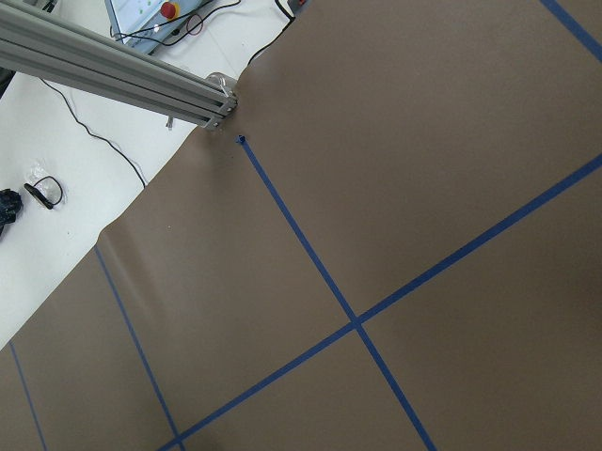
Give me the depth of the spot at pixel [95, 304].
0.859 m
Depth-wise, which is further back, the spot at pixel [246, 115] or the spot at pixel [16, 54]?
the spot at pixel [246, 115]
What's the depth of the spot at pixel [229, 210] in this frame?
0.685 m
Calculate the distance from the spot at pixel [246, 115] to the spot at pixel [229, 210].
0.151 m
How far back from the lens is the spot at pixel [139, 97]?
0.555 m
What's the distance to the spot at pixel [570, 67] from the camera position?
0.451 m
Can you estimate how far the spot at pixel [570, 67] is from the spot at pixel [228, 254]?
0.507 m
Please report the distance between the lens and the spot at pixel [228, 254].
0.686 m
